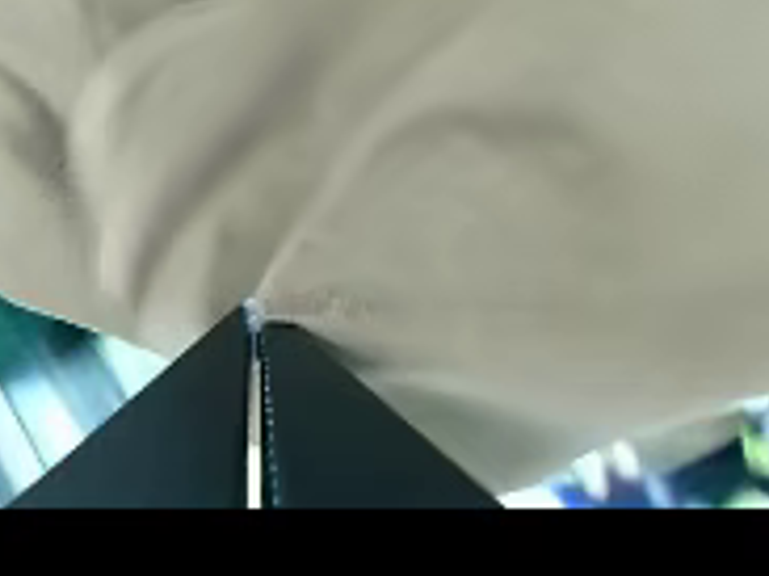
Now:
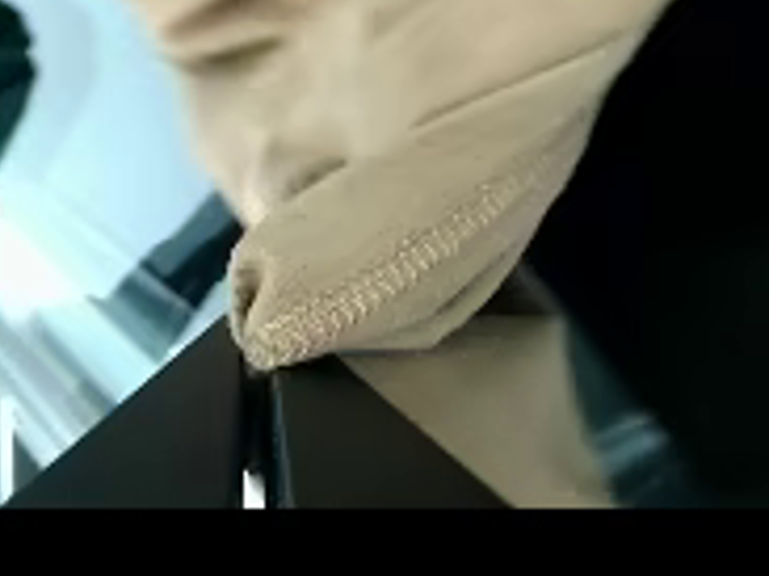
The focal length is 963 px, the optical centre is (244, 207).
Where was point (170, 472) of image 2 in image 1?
on the gripper
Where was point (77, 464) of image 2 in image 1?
on the gripper
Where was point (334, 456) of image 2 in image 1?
on the gripper
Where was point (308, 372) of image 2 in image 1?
on the gripper
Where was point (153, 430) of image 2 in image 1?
on the gripper
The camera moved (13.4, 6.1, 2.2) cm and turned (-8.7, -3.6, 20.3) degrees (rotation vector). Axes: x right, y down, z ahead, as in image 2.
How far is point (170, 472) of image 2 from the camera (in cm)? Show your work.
Match in image 1: it moves with the camera, so can't triangulate
Estimated depth ~ 12.8 cm
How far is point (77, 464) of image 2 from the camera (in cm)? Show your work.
Match in image 1: it moves with the camera, so can't triangulate
Estimated depth ~ 13.0 cm
